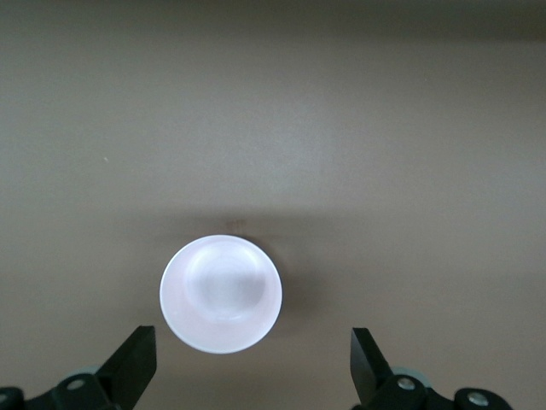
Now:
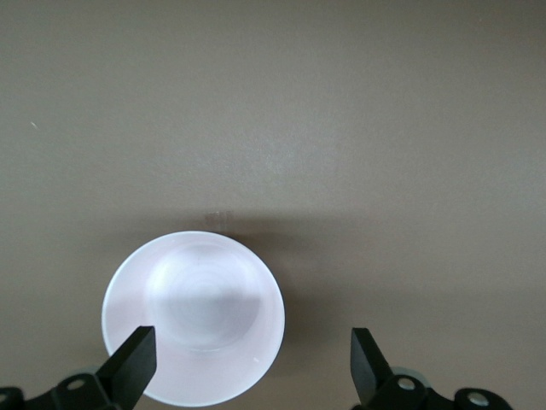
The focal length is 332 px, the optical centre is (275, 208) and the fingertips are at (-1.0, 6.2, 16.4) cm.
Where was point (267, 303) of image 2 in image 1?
[270, 285]
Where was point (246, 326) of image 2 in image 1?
[255, 301]
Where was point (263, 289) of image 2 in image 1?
[267, 276]
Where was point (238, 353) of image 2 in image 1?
[249, 319]
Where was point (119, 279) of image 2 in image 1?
[168, 271]
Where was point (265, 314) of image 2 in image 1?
[269, 293]
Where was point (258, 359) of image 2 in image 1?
[263, 324]
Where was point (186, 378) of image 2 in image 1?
[212, 335]
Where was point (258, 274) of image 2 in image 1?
[264, 265]
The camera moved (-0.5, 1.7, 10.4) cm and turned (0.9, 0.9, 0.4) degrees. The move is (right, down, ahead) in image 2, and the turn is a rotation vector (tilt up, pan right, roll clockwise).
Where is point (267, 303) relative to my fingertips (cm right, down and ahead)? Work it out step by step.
Match in image 1: (270, 285)
Lens distortion: small
Corrected for the turn = (270, 285) rotated by (-0.9, -0.9, -0.4) degrees = (265, 291)
Shift in y = 291 − 303 = -12 px
Pixels from centre = 291 − 208 = 83 px
Depth = (focal length × move down − pixels from centre × move ahead) / shift = (332 × 1.7 − 83 × 10.4) / (-12) = (564.4 − 863.2) / (-12) = -298.8 / (-12) = 24.9 cm
Right of the camera = (x − centre x) × depth / focal length = (267 − 275) × 24.9 / 332 = -0.6 cm
Down from the camera = (y − centre y) × depth / focal length = (303 − 208) × 24.9 / 332 = 7.1 cm
From the fingertips = (right, down, depth) − fingertips = (-0.6, 7.1, 24.9) − (-1.0, 6.2, 16.4) = (0.4, 0.9, 8.5) cm
Between the fingers? no
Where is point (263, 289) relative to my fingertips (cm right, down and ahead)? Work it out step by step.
Match in image 1: (267, 276)
Lens distortion: small
Corrected for the turn = (267, 276) rotated by (-0.9, -0.9, -0.4) degrees = (262, 282)
Shift in y = 282 − 289 = -7 px, too small to triangulate
Estimated depth ≈ 25.3 cm
Right of the camera = (x − centre x) × depth / focal length = (263 − 275) × 25.3 / 332 = -0.9 cm
Down from the camera = (y − centre y) × depth / focal length = (289 − 208) × 25.3 / 332 = 6.2 cm
From the fingertips = (right, down, depth) − fingertips = (-0.9, 6.2, 25.3) − (-1.0, 6.2, 16.4) = (0.1, 0.0, 8.9) cm
Between the fingers? no
